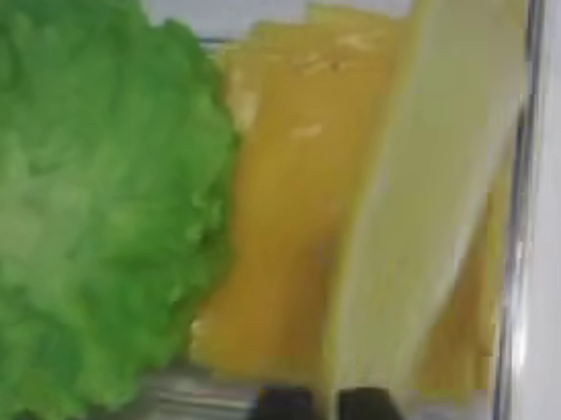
- farther item, the spot at (271, 339) vs the spot at (15, 27): spot at (15, 27)
- the spot at (525, 359) z-depth (inches): 10.1
- the spot at (279, 62) z distance from camera (inches): 10.3
- Euclidean the spot at (271, 339)–the spot at (41, 205) (inches): 2.9
- the spot at (93, 248) camera range (inches): 10.1
- range the spot at (93, 248) to the spot at (525, 359) (inches): 4.5
- the spot at (17, 253) depth estimate (inches): 10.3
- depth at the spot at (41, 205) (inches): 10.5
